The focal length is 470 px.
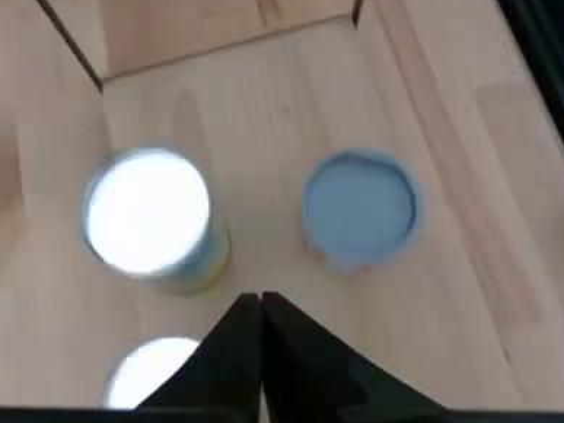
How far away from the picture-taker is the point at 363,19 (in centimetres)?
42.2

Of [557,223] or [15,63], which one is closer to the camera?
[557,223]

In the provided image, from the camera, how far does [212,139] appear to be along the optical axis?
1.119ft

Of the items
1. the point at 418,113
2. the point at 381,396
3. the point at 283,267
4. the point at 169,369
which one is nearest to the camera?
the point at 381,396

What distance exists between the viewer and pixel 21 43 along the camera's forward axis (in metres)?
0.423

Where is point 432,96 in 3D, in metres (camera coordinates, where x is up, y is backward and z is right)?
(0.091, -0.401, 0.118)

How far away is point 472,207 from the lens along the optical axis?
37.5 cm

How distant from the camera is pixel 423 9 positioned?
1.395 ft

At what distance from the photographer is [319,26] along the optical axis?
0.368 meters

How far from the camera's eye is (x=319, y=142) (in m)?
0.340

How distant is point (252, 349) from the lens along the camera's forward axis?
7.5cm

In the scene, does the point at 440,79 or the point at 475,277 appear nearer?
the point at 475,277

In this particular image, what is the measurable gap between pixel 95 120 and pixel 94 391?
0.745 feet

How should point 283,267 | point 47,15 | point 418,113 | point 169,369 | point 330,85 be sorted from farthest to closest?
point 47,15, point 418,113, point 330,85, point 283,267, point 169,369

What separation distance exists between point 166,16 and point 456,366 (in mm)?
367

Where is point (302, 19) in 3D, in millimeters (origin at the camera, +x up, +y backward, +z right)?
(167, -423, 16)

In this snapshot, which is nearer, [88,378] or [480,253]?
[88,378]

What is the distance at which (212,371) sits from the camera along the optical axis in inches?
2.61

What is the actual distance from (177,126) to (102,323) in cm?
16.2

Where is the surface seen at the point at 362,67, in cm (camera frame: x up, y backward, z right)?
(10.4, -35.7, 5.6)

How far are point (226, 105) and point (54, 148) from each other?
0.541ft

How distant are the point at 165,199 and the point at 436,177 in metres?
0.231

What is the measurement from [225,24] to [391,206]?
0.814 feet
